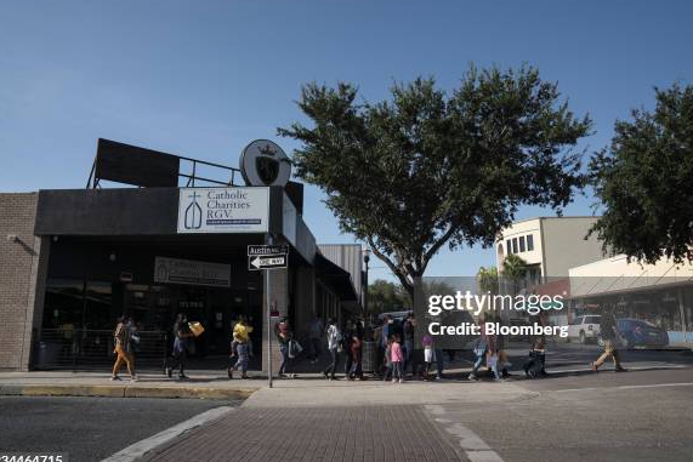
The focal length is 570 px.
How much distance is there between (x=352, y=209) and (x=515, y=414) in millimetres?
10813

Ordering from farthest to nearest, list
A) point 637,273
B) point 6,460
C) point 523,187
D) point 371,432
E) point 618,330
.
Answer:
point 637,273 > point 618,330 > point 523,187 > point 371,432 > point 6,460

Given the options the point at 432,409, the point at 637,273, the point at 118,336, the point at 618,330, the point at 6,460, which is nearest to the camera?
the point at 6,460

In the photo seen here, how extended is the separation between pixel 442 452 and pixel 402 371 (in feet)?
28.9

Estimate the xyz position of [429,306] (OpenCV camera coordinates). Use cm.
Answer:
(264, 240, 1812)

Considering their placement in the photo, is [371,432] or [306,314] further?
[306,314]

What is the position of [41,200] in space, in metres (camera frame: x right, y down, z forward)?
(-8.75, -0.87, 16.31)

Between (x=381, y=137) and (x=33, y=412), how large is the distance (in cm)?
1243

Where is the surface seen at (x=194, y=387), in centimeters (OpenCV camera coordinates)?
(-340, 351, 1273)

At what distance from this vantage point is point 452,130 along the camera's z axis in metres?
17.4

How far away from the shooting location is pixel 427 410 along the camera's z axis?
10182mm

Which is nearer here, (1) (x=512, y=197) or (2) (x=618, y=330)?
(1) (x=512, y=197)

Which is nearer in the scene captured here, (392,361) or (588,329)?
(392,361)

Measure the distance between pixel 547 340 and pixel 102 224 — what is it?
51.0ft

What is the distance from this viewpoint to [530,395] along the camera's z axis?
1202 cm

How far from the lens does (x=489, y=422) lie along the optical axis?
8.70 meters

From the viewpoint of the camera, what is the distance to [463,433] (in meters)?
7.71

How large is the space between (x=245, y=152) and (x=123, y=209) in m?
4.18

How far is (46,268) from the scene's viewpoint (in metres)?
16.8

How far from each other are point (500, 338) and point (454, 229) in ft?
14.4

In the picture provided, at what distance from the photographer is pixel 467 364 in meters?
20.6

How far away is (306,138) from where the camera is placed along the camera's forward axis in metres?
19.3

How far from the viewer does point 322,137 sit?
18747 mm
